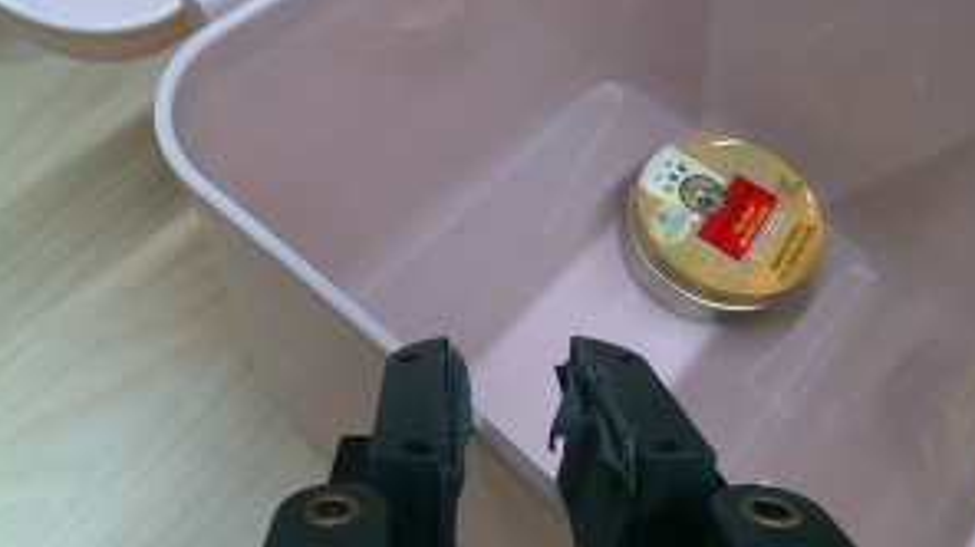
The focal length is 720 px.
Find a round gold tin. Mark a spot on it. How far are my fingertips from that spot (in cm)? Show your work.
Where the fingertips would meet: at (512, 413), depth ~ 11.4 cm
Round gold tin: at (726, 225), depth ~ 25.7 cm
Ahead = object depth - fingertip depth = 25.7 - 11.4 = 14.3 cm
Right of the fingertips ~ 8.9 cm
Down from the fingertips ~ -5.8 cm
Total distance = sqrt(ahead**2 + right**2 + down**2) = sqrt(14.3**2 + 8.9**2 + (-5.8)**2) = 17.8 cm
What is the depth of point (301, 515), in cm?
7.0
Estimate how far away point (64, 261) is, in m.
0.252
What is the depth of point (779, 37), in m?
0.255
